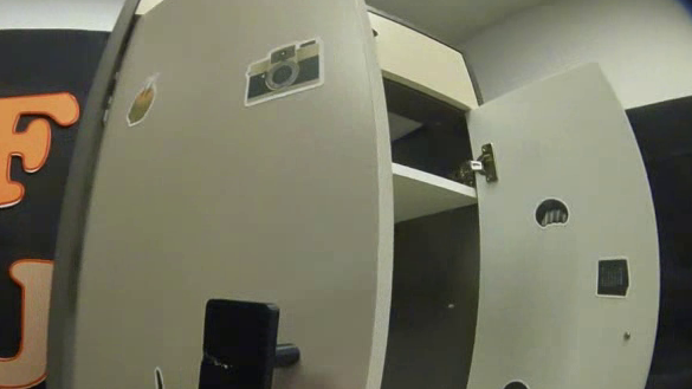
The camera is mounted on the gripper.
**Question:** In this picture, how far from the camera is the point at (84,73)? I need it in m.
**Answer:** About 0.310 meters.

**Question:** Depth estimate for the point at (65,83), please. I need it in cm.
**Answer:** Looks like 29.5 centimeters.

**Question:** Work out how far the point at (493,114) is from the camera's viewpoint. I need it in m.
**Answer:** The camera is 0.260 meters from the point at (493,114).

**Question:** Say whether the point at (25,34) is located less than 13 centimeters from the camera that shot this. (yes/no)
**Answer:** no

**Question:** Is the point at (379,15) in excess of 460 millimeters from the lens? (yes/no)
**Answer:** no

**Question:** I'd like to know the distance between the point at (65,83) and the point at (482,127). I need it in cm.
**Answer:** approx 38.1 centimeters

